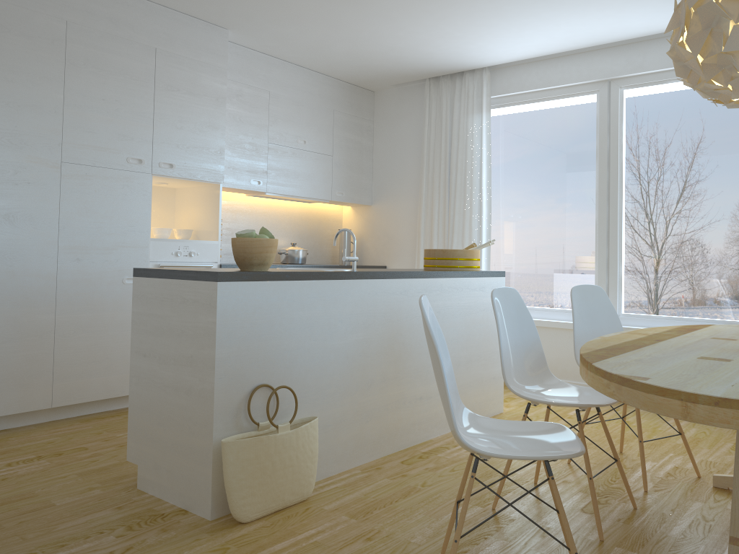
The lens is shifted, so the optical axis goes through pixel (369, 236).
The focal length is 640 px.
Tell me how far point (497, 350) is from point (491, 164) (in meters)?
2.03

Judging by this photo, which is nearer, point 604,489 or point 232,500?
point 232,500

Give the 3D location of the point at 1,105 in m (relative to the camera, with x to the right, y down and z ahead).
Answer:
(-2.04, -0.73, 3.54)

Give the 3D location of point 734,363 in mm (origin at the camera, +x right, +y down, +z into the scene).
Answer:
(1078, 374, 1887)

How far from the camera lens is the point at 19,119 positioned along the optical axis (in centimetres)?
362

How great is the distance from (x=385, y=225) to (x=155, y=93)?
2.70 meters

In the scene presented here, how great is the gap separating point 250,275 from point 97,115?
205cm

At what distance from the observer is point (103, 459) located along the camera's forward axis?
10.3 ft

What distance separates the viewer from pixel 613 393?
1.66 metres

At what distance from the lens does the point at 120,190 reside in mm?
4089

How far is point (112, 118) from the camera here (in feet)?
13.3

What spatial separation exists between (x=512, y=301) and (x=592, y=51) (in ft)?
9.92

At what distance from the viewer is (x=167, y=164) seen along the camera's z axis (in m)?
4.38

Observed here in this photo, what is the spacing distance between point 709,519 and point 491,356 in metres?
1.76

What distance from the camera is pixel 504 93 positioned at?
5.53 m

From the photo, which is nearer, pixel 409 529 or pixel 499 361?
pixel 409 529

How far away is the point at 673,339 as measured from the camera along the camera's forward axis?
247 centimetres

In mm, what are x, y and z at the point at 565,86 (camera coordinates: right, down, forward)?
(1611, -1232, 5251)

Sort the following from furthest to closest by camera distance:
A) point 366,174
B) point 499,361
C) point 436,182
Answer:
1. point 366,174
2. point 436,182
3. point 499,361

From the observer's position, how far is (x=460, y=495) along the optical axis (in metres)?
2.14

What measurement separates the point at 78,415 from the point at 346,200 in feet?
9.99

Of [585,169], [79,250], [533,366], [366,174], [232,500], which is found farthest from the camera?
[366,174]

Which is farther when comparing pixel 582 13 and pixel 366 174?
pixel 366 174
